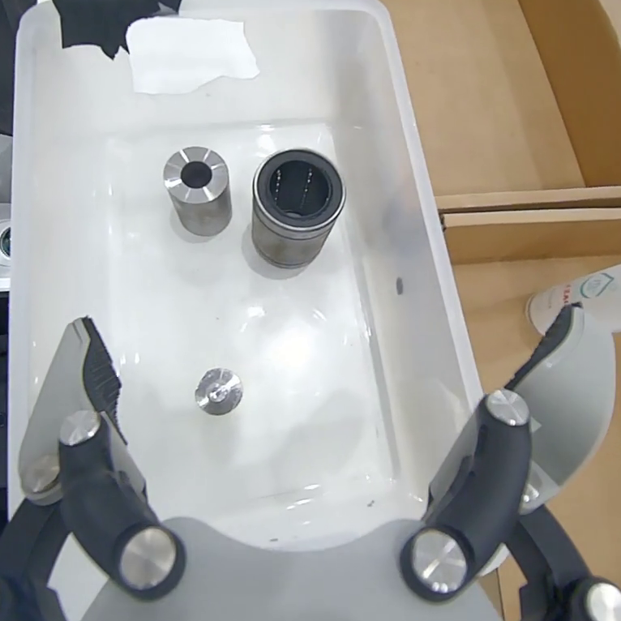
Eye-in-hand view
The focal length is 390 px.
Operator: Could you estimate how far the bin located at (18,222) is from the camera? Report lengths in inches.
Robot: 6.4 in
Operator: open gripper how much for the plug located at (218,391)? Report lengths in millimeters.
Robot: 24 mm
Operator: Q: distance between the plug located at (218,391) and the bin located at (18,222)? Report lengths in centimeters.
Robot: 11.9 cm
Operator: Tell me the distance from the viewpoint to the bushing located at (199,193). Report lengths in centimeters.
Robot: 22.7 cm
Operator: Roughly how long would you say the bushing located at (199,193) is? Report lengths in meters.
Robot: 0.059 m
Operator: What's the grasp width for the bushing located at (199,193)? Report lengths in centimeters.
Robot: 3.5 cm
